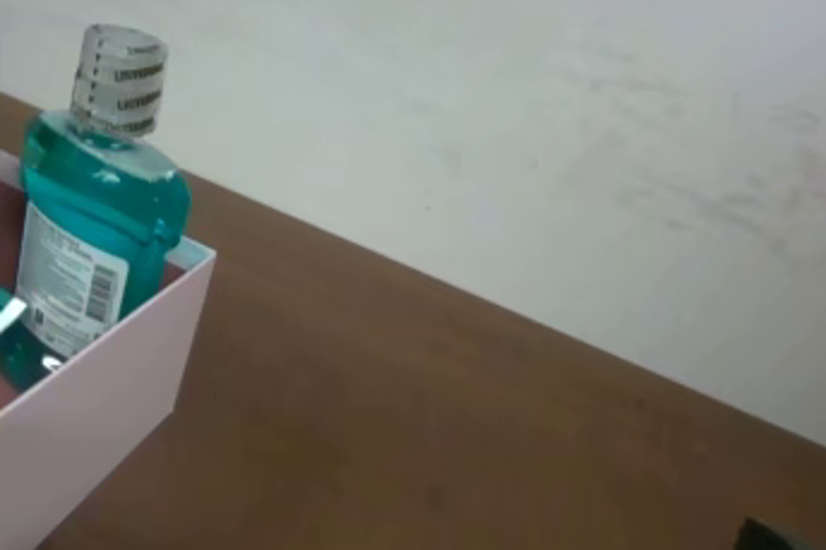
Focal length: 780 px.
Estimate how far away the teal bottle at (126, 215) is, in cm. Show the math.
Real size ~ 6.4 cm
Endpoints: (30, 202), (183, 223)
Apparent size = sqrt((183 - 30)**2 + (223 - 202)**2) = 154 px
Distance = focal length * real size / apparent size = 780 * 6.4 / 154 = 32.4 cm
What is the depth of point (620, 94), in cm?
54.9
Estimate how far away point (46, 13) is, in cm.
66.2
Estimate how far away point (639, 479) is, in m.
0.47
